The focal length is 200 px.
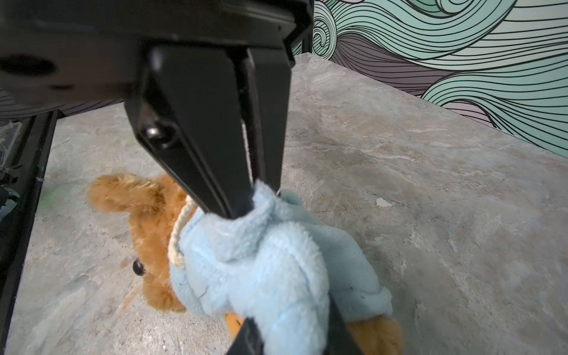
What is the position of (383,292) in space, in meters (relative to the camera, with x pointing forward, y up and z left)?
(0.100, -0.055, -0.046)

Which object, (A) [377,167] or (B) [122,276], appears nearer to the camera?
(B) [122,276]

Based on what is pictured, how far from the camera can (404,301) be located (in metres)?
0.196

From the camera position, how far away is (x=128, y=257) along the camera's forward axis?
0.757 ft

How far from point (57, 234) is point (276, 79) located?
1.180 feet

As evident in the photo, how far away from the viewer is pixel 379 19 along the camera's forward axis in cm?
52.5

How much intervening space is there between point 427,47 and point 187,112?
0.594m

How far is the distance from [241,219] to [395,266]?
21.3cm

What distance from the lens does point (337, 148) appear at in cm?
35.5

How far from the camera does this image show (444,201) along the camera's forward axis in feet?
0.900

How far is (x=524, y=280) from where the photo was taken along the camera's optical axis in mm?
206

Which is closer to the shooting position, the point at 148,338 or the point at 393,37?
the point at 148,338

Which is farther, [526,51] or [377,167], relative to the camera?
[526,51]

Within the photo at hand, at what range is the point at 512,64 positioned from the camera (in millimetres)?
367

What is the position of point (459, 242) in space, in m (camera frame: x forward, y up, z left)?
(0.234, -0.075, -0.196)

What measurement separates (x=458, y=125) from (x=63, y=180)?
0.702 meters

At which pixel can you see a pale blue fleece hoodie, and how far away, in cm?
[261, 261], 6.8 cm

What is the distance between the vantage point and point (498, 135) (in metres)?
0.369
